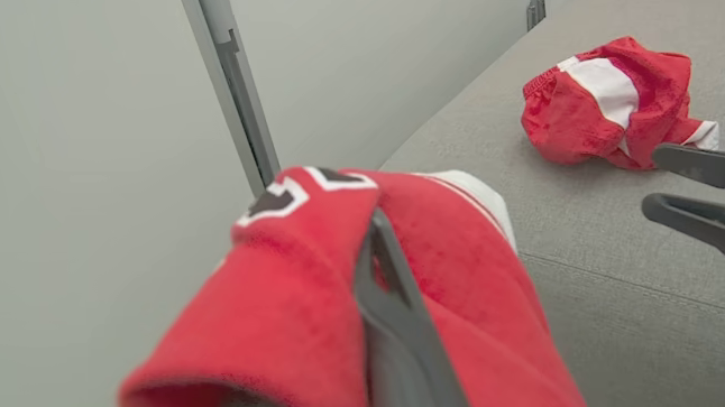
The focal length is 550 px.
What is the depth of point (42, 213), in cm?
62.1
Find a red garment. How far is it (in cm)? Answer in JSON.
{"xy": [607, 103], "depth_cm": 49.3}
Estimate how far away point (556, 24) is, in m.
0.928
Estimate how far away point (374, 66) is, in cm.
107.6
